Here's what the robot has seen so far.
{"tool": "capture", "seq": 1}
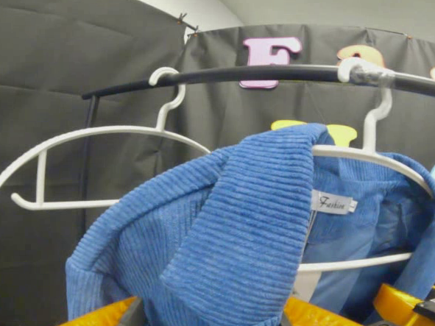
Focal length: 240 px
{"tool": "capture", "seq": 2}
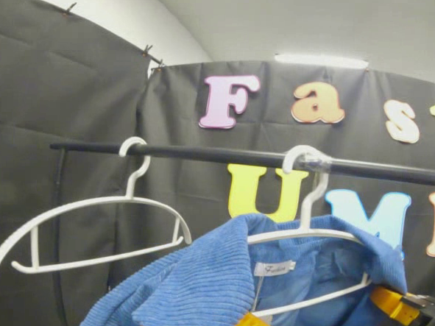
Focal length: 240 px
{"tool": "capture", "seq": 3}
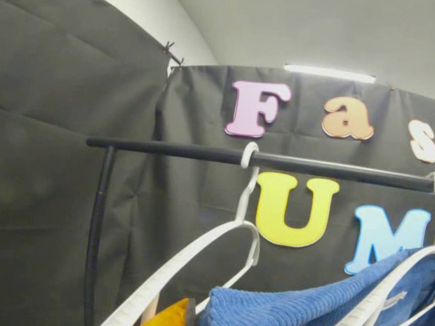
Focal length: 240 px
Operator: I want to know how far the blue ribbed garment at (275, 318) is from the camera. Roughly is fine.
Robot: roughly 87mm
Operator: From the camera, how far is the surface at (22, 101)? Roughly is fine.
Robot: roughly 541mm
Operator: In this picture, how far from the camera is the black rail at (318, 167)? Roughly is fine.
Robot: roughly 236mm
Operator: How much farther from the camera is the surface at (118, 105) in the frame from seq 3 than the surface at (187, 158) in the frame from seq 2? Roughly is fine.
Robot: 633mm
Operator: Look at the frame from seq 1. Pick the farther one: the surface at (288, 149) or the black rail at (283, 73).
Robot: the black rail at (283, 73)
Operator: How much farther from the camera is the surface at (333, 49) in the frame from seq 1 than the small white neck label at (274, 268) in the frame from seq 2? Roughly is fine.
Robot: 638mm
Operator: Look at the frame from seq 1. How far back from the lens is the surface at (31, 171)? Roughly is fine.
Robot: roughly 668mm
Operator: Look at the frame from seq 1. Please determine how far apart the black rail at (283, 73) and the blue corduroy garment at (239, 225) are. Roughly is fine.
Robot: roughly 180mm
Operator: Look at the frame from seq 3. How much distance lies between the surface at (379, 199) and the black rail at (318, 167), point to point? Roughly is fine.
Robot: roughly 781mm
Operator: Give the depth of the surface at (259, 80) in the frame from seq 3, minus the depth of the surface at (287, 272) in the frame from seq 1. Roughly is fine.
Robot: 1027mm
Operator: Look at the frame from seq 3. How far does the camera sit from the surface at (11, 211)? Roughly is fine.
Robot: roughly 493mm
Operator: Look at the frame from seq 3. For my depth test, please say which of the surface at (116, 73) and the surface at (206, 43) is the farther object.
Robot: the surface at (206, 43)
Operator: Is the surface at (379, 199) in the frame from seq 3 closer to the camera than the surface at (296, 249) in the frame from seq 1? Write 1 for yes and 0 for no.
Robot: 0
